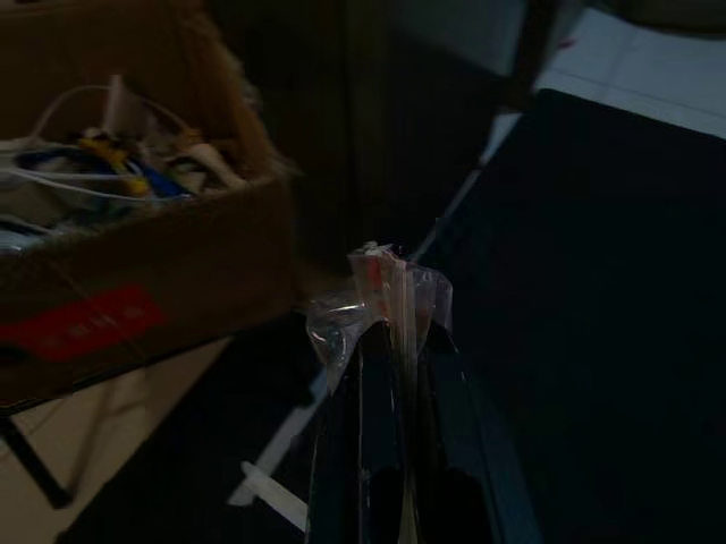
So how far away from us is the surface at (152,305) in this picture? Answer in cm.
33.9 centimeters from the camera.
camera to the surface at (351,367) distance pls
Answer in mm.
Around 87 millimeters.
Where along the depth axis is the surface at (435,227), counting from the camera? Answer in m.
Roughly 0.990 meters from the viewpoint.
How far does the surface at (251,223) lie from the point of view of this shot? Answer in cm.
That's 31.8 centimeters.
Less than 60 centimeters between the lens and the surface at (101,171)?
Yes
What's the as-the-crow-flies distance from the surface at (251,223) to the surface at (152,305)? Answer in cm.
Best guess: 9.9 centimeters.
